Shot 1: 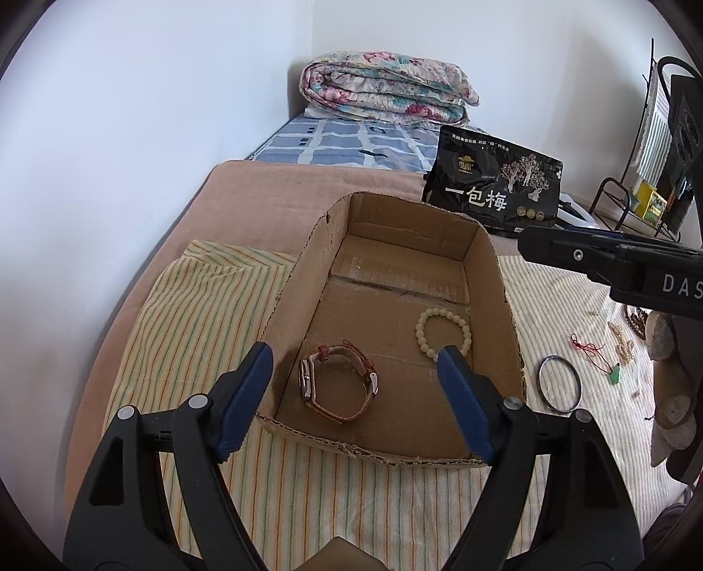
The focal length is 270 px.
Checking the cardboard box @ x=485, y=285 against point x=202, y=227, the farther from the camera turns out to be point x=202, y=227.
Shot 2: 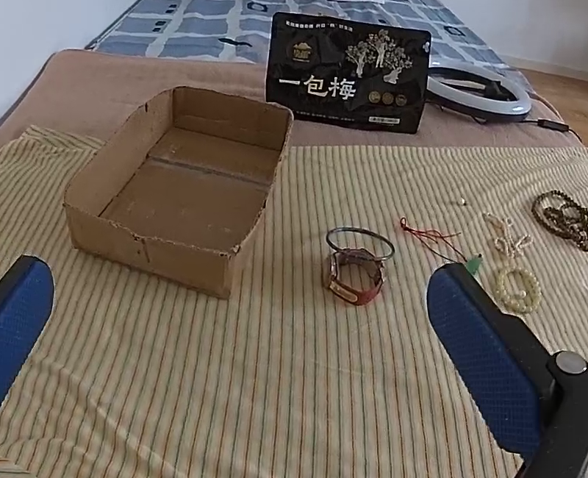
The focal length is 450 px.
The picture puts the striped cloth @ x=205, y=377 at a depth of 0.343 m.
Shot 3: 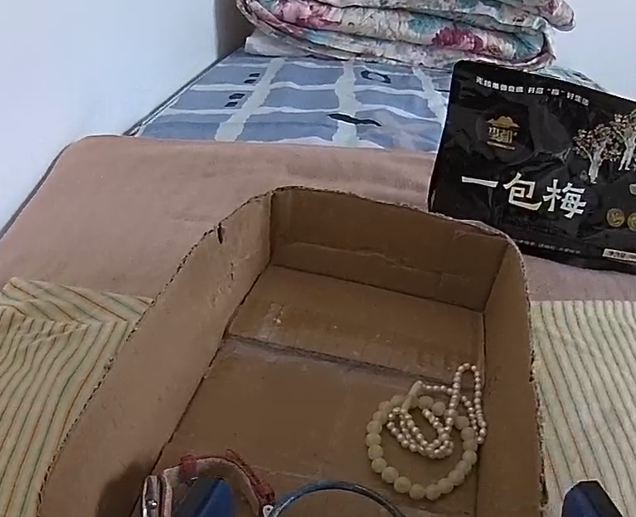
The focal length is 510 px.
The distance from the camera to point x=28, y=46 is 0.420 m.
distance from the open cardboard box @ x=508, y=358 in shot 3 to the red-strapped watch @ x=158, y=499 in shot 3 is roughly 0.182 m
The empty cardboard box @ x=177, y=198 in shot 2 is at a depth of 0.478 m.
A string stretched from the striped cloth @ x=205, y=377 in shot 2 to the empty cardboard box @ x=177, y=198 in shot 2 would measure 0.213 m.
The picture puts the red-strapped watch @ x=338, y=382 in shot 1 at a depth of 0.199 m.
